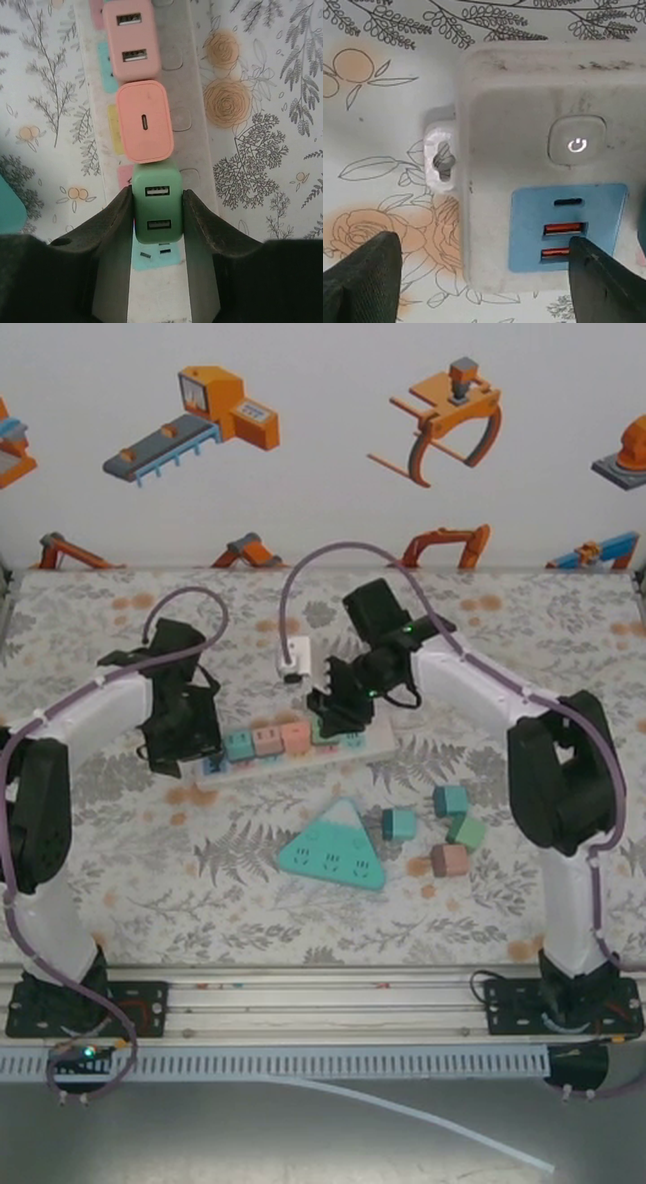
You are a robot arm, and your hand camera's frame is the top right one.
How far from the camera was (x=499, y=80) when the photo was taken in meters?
0.12

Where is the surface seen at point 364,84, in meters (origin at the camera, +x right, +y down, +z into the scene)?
(-0.037, -0.023, 0.146)

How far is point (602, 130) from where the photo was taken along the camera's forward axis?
5.00 inches

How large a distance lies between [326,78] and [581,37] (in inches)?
3.05

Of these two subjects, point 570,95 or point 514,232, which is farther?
point 514,232

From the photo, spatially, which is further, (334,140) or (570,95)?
(334,140)

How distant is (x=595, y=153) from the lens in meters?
0.13

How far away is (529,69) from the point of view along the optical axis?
0.405ft

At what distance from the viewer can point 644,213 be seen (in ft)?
0.47

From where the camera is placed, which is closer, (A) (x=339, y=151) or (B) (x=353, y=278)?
(B) (x=353, y=278)

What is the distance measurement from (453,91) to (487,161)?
3.2cm

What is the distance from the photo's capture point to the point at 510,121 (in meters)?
0.12

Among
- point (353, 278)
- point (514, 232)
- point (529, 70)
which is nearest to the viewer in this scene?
point (353, 278)

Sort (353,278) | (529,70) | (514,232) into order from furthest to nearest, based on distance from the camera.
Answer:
(514,232) > (529,70) > (353,278)

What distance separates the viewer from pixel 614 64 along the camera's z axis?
128mm

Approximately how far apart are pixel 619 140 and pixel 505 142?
0.03 m

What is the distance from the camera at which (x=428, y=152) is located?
160 millimetres

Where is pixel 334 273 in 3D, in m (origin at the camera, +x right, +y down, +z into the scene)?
(-0.034, 0.025, 0.106)

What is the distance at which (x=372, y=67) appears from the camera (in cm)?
14.4

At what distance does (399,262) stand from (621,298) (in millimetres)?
76

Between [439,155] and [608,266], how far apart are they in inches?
2.82

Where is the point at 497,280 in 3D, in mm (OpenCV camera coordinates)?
(4, 39, 156)

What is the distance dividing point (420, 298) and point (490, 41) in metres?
0.11
